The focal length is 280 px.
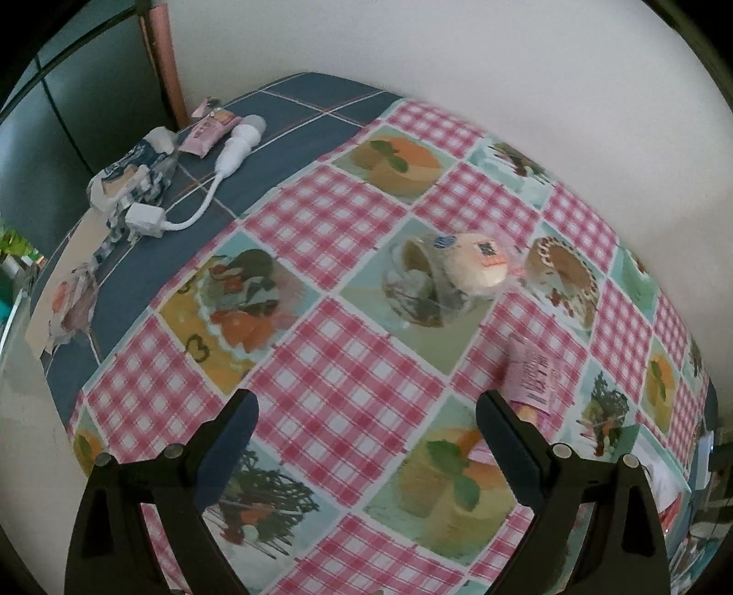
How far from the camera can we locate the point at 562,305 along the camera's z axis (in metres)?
0.246

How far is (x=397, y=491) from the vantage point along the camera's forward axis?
17.8 centimetres

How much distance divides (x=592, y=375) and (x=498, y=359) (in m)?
0.126

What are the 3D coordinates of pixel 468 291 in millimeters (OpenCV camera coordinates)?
(84, -19, 217)

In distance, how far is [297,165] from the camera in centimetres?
29.5

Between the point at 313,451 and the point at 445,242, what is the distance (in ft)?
0.633

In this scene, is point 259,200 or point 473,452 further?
point 259,200

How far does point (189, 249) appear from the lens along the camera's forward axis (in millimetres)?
243

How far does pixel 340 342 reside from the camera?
0.720 ft

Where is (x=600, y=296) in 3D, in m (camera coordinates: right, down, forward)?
(0.289, -0.022, 0.255)

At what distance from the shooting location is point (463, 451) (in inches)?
7.55

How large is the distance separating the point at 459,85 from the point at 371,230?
12.62 inches

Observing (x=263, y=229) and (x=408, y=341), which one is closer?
(x=408, y=341)

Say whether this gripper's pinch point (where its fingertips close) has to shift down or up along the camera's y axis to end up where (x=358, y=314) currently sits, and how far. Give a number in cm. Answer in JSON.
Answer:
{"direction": "up", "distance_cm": 3.5}

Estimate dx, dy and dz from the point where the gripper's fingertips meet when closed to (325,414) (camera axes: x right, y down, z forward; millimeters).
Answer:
(-29, 39, 67)

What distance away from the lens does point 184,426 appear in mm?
181

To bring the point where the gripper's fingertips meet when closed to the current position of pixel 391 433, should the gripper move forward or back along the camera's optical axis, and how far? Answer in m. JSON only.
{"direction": "forward", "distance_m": 0.065}

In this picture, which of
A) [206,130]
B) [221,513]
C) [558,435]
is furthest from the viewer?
[206,130]

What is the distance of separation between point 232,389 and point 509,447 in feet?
0.639

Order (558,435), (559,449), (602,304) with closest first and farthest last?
(559,449) < (558,435) < (602,304)

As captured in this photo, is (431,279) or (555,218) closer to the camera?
(431,279)

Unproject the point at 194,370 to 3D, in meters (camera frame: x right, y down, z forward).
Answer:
(-0.141, 0.046, 0.200)

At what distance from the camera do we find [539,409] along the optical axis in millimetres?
172

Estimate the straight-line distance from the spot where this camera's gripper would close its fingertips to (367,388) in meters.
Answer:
0.080

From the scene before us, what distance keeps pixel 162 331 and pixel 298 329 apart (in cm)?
13.2

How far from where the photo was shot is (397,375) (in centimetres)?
21.3

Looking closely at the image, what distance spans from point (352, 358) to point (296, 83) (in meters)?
0.538
